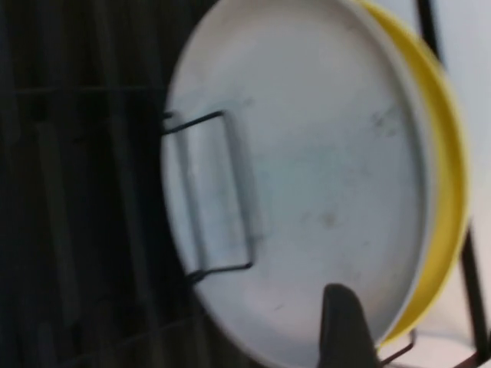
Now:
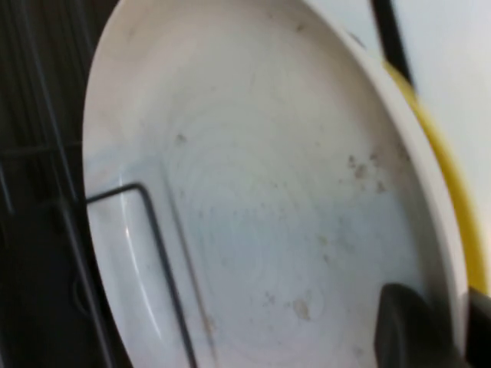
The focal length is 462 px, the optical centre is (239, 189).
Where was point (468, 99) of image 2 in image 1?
[484, 80]
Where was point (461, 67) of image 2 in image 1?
[481, 53]
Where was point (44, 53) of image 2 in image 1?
[137, 18]
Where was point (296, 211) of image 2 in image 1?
[332, 146]
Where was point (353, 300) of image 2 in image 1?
[368, 212]
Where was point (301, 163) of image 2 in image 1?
[340, 108]
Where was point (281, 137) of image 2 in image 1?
[326, 88]
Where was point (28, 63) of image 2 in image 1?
[125, 25]
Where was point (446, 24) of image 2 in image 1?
[472, 16]
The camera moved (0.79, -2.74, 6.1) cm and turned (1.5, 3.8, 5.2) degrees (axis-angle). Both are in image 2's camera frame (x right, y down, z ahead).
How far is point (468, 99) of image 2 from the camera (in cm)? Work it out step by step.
Match in image 1: (484, 80)
Lens distortion: small
With the camera's turn undone = (484, 80) rotated by (-1.5, -3.8, -5.2) degrees = (435, 76)
Disparity in x = 435 − 468 = -33 px
Pixels from centre = 435 − 239 = 196 px
Depth = (focal length × move right − pixels from centre × move ahead) ÷ disparity = (462 × 0.79 − 196 × 6.1) ÷ (-33) = (364.98 − 1195.6) ÷ (-33) = -830.62 ÷ (-33) = 25.2 cm
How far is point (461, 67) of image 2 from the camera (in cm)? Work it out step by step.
Match in image 1: (481, 53)
Lens distortion: small
With the camera's turn undone = (481, 53) rotated by (-1.5, -3.8, -5.2) degrees = (429, 51)
Disparity in x = 429 − 461 = -32 px
Pixels from centre = 429 − 239 = 190 px
Depth = (focal length × move right − pixels from centre × move ahead) ÷ disparity = (462 × 0.79 − 190 × 6.1) ÷ (-32) = (364.98 − 1159) ÷ (-32) = -794.02 ÷ (-32) = 24.8 cm
